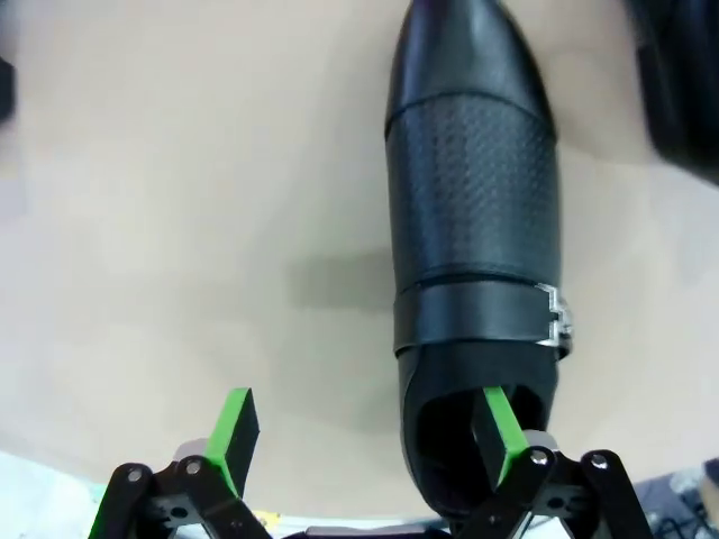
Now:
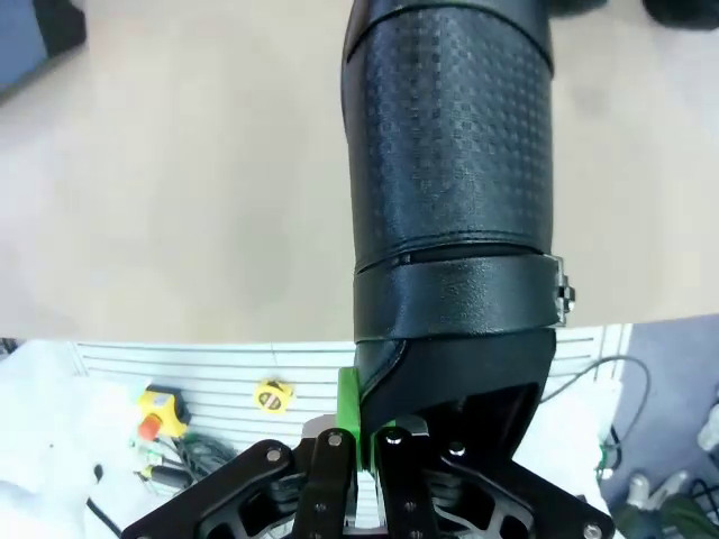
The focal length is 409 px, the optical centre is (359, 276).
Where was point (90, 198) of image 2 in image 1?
[34, 329]
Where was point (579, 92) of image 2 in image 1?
[684, 264]
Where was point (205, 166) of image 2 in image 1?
[187, 328]
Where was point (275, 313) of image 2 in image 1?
[282, 490]
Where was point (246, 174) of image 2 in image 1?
[248, 347]
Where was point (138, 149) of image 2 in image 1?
[91, 286]
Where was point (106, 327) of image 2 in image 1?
[68, 461]
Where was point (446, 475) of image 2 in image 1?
on the gripper
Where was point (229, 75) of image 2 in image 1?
[223, 206]
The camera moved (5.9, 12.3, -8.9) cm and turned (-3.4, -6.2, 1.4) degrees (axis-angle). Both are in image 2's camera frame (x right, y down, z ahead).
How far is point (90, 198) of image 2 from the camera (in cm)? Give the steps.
Match in image 1: (34, 329)
Lens distortion: too large to triangulate
Depth ≈ 38.8 cm
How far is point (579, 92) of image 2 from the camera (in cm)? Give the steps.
Match in image 1: (684, 264)
Lens distortion: too large to triangulate
Depth ≈ 27.3 cm
